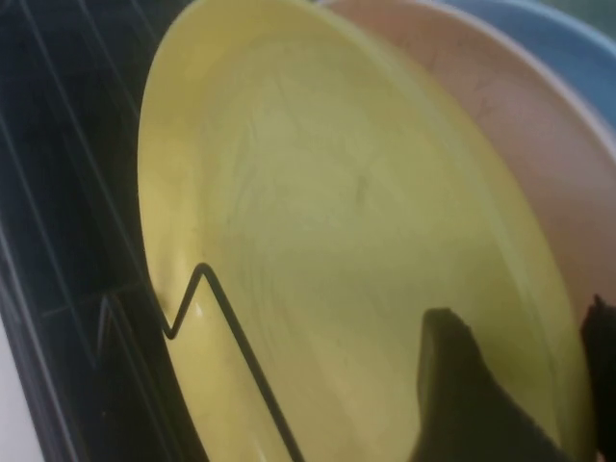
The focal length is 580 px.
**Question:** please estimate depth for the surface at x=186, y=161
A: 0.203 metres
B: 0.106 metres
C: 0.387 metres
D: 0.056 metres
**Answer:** A

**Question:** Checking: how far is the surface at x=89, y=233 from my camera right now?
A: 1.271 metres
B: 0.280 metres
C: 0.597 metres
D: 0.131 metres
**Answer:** B

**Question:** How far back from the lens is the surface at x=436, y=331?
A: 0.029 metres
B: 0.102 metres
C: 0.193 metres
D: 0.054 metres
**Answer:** B

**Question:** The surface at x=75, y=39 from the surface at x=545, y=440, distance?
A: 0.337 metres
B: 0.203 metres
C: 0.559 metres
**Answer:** A

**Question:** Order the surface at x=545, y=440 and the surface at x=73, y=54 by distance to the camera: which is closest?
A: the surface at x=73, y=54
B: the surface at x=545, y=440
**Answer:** B

